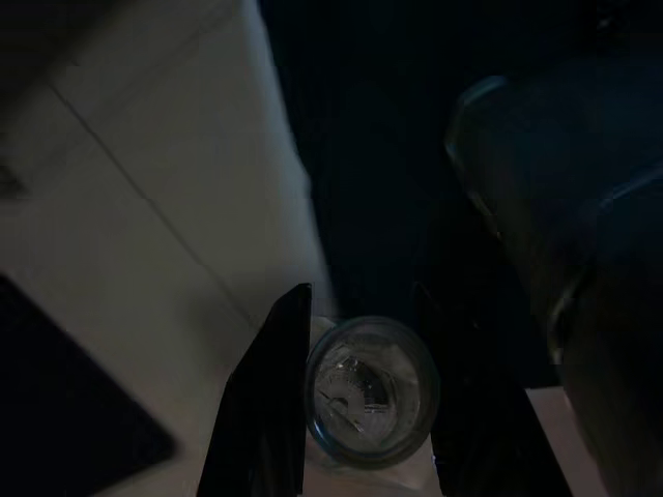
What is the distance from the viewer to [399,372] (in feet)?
0.285

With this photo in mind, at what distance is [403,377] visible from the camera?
3.34 inches

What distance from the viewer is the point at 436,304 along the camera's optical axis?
9.1 centimetres

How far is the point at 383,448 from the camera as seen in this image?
7.9 centimetres

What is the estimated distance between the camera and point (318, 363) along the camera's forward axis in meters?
0.083

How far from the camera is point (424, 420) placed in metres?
0.080

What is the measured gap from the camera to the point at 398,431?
8.0cm

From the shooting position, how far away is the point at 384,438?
3.14 inches

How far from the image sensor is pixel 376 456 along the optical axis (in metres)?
0.079

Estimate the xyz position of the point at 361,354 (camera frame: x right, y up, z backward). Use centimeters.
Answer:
(0.6, -2.4, -9.7)

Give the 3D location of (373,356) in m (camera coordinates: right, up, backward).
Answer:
(0.009, -0.024, -0.096)
